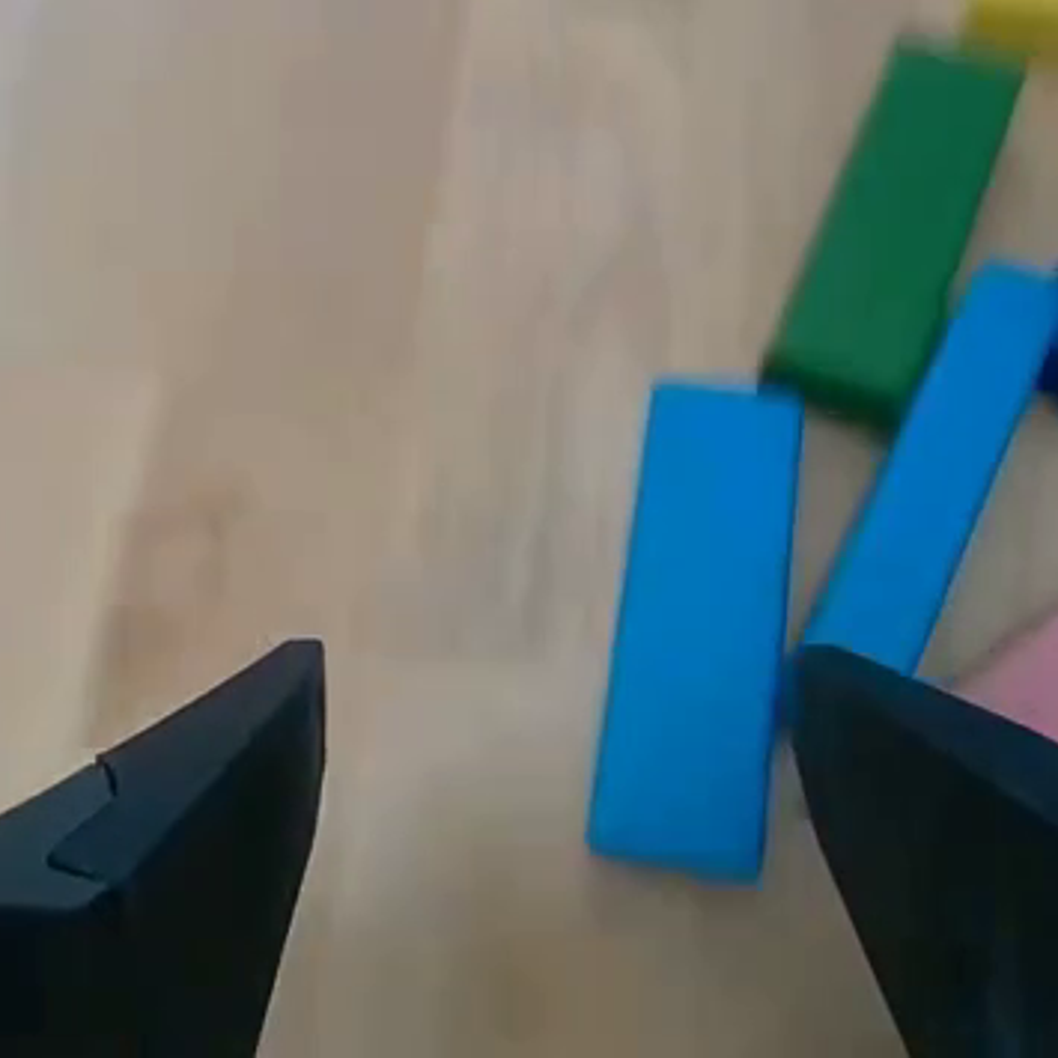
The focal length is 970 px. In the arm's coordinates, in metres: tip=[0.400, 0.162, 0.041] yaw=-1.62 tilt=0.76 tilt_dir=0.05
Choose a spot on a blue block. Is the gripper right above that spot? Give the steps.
Blue block: pixel (692, 630)
Going straight down, the gripper lands at: (572, 768)
Offset right in the image ≈ 0.018 m
Offset up in the image ≈ 0.017 m
Image right, in the arm's axes = (cos(yaw), sin(yaw)) = (cos(-1.62), sin(-1.62)) = (-0.049, -0.999)
Image up, in the arm's axes = (-sin(yaw), cos(yaw)) = (0.999, -0.049)
Move = offset right × image right + offset up × image up = 0.018 × (-0.049, -0.999) + 0.017 × (0.999, -0.049) = (0.016, -0.019) m
Goal = tip + move = (0.400, 0.162) + (0.016, -0.019) = (0.416, 0.143) m
Length of the move = √(0.016² + (-0.019)²) = 0.025 m
Lined up (within 0.02 m)? 0.025 ≥ 0.02, so no
